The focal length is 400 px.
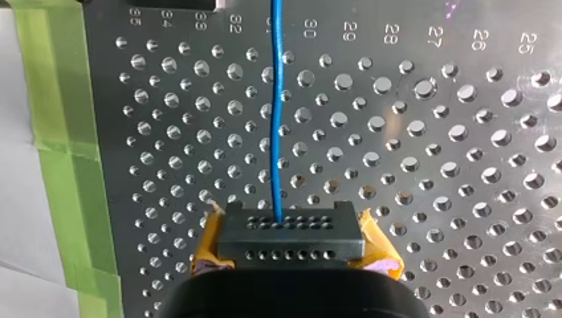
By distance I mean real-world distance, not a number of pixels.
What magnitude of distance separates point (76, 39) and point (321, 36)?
148 mm

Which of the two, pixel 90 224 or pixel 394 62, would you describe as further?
pixel 90 224

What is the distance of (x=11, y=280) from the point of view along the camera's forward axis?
34.1 cm

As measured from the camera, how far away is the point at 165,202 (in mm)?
270

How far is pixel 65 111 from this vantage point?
0.855 feet

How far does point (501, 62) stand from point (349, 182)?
9.4cm

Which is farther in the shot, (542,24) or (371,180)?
(371,180)

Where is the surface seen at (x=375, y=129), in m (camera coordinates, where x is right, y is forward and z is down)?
(0.049, 0.212, -0.022)

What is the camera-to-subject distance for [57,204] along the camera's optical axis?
0.961 feet

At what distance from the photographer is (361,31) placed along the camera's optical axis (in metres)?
0.196

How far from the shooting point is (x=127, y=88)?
0.242 m

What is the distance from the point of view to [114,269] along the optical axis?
302 mm

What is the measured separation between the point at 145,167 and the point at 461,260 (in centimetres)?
20.1

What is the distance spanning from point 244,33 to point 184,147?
0.079 meters

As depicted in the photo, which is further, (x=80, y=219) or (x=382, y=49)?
(x=80, y=219)

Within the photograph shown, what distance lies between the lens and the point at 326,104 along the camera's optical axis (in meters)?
0.214

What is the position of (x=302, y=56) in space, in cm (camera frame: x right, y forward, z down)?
(1.0, 20.8, -5.9)

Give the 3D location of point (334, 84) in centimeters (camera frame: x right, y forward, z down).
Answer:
(2.7, 20.9, -4.5)

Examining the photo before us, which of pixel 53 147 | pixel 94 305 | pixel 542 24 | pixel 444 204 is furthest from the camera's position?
pixel 94 305

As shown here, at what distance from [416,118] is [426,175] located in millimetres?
32

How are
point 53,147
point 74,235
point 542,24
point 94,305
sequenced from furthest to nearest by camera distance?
point 94,305, point 74,235, point 53,147, point 542,24

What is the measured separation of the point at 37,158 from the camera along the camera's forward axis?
28.2cm

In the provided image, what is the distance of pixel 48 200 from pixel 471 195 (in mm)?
284
